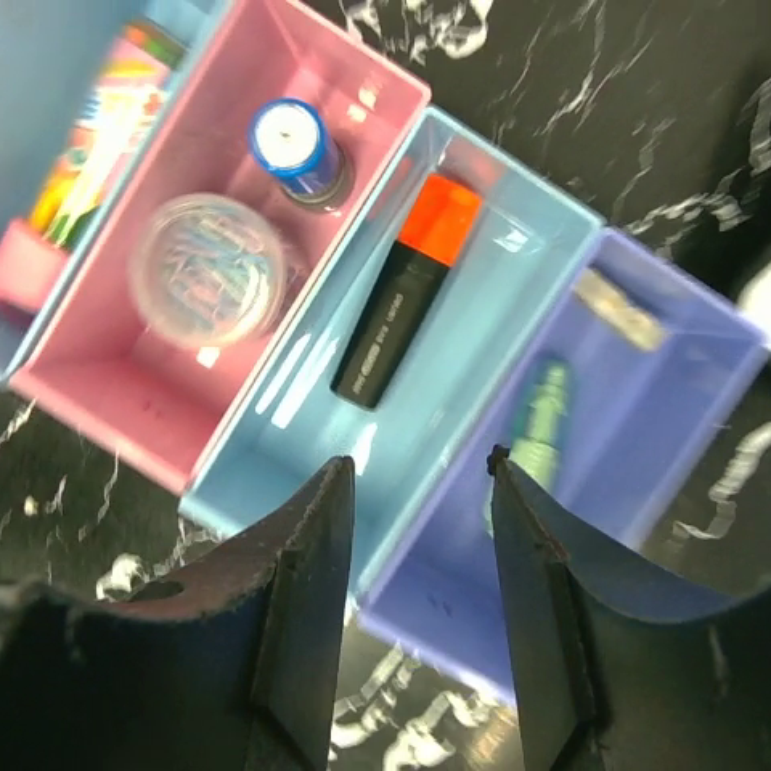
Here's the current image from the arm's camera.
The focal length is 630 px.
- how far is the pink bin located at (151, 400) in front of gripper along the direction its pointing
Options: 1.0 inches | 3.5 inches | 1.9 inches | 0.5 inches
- 3.5 inches
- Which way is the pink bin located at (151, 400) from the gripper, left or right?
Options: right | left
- left
